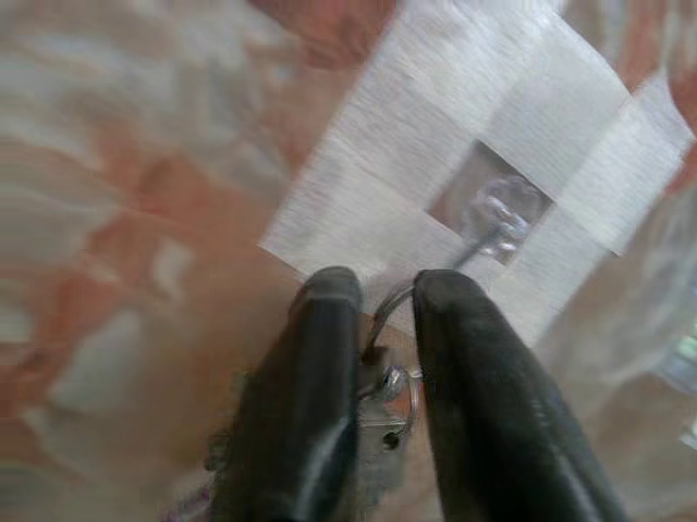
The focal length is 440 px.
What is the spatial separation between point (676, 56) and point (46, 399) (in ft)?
0.633

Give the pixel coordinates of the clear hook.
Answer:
(494, 212)

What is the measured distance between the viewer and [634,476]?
21.8 centimetres

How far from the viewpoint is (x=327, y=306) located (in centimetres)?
8.6

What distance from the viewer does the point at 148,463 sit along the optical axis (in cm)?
13.2

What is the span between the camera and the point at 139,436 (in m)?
0.127

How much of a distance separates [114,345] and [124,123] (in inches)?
2.21

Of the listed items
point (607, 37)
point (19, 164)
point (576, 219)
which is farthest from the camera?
point (576, 219)

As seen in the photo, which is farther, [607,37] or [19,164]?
[607,37]

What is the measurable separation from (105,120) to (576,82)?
11.5cm

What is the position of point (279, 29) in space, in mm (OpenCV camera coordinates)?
(-14, -49, 94)

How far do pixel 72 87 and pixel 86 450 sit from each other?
0.321 feet

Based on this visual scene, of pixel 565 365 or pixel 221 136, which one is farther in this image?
pixel 565 365

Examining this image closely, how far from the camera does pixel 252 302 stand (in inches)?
4.62

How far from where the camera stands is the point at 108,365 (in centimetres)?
11.5

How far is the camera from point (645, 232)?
143 mm

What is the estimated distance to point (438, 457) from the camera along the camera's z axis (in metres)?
0.069

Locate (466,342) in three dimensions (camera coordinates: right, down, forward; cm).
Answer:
(1.8, 1.3, 6.7)
